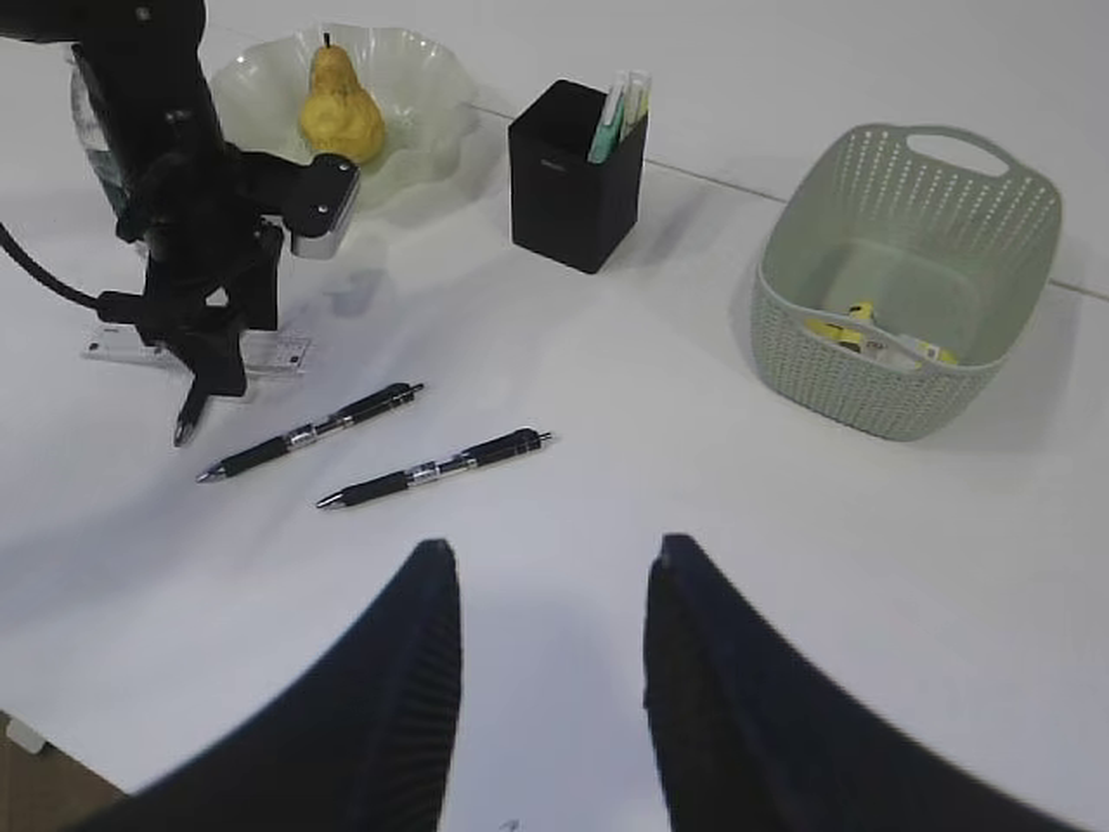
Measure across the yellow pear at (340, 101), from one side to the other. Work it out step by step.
Real span ≈ 5.8 cm
Edge pixels: (300, 124), (364, 88)
Span in the image = √((364 − 300)² + (124 − 88)²) = 73 px
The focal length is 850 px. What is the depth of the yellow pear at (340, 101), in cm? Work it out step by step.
Depth = focal length × real span / span in the image = 850 × 5.8 / 73 = 67.5 cm
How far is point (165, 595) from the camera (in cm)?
47.5
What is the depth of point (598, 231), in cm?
60.1
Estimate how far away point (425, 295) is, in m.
0.623
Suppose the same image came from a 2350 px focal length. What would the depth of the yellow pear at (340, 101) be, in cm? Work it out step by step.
Depth = focal length × real span / span in the image = 2350 × 5.8 / 73 = 186.7 cm
